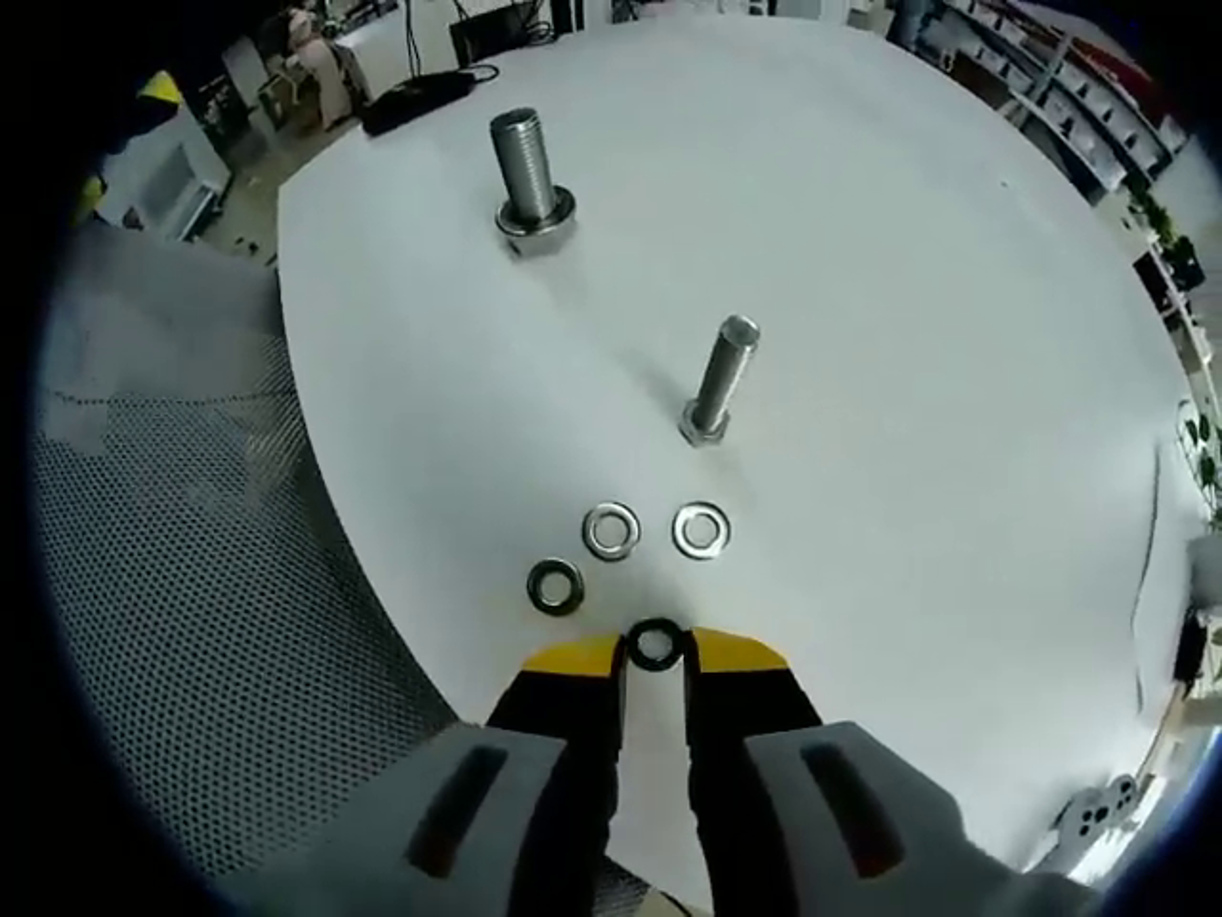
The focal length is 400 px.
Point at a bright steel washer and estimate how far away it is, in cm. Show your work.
Location: (608, 511)
Edge pixels: (590, 551), (631, 510)
Apparent size = √((631 - 590)² + (551 - 510)²) = 58 px
Real size ≈ 1.9 cm
Depth = focal length × real size / apparent size = 400 × 1.9 / 58 = 13.1 cm
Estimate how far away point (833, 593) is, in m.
0.125
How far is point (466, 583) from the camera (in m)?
0.127
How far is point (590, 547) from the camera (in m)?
0.130
